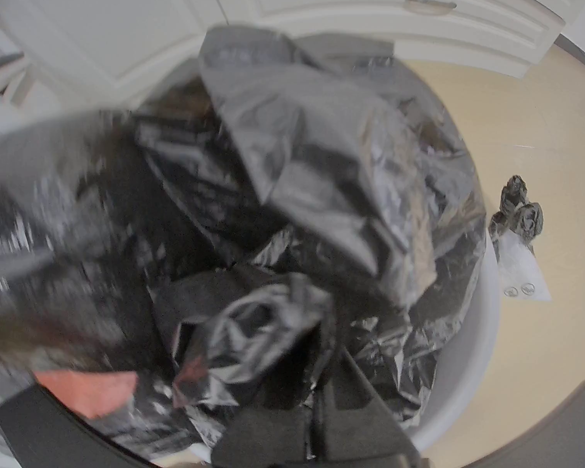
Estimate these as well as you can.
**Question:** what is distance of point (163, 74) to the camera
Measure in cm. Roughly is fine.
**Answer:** 36 cm

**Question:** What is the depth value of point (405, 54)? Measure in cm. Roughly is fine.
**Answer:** 33 cm

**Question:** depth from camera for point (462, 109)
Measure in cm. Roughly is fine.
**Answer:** 30 cm

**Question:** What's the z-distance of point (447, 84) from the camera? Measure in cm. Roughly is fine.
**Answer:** 31 cm

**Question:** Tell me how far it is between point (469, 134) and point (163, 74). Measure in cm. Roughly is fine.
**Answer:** 71 cm

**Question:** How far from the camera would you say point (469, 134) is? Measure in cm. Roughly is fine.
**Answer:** 29 cm

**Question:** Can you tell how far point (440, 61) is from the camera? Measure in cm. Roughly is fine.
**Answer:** 32 cm

